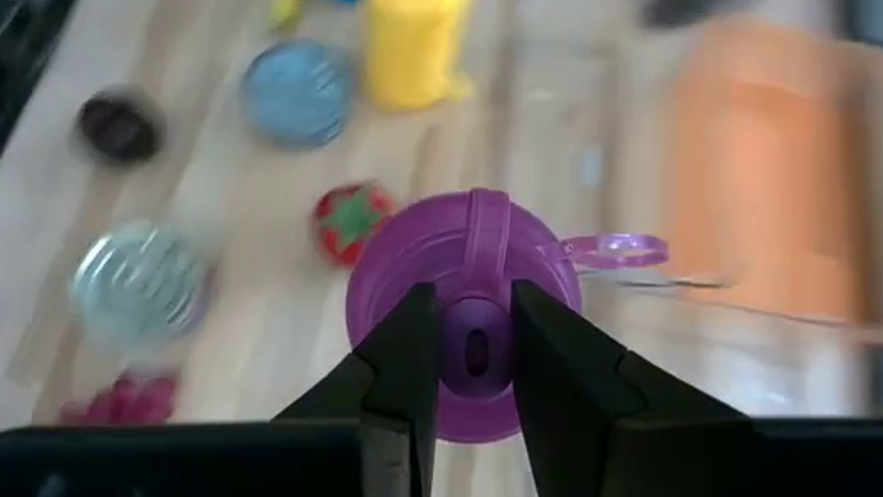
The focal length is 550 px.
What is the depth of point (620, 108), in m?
0.503
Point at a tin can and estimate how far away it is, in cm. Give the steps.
Position in the image: (141, 279)
Edges: (113, 231), (168, 341)
Size in the image = √((168 - 113)² + (341 - 231)²) = 123 px
Real size ≈ 8.7 cm
Distance = focal length × real size / size in the image = 550 × 8.7 / 123 = 38.9 cm
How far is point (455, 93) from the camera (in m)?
0.486
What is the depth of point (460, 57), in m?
0.500
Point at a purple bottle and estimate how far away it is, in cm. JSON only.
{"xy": [459, 242], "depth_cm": 11.3}
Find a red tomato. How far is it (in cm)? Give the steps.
Position in the image: (355, 207)
Edges: (324, 250), (373, 183)
Size in the image = √((373 - 324)² + (250 - 183)²) = 83 px
Real size ≈ 5.8 cm
Distance = focal length × real size / size in the image = 550 × 5.8 / 83 = 38.4 cm
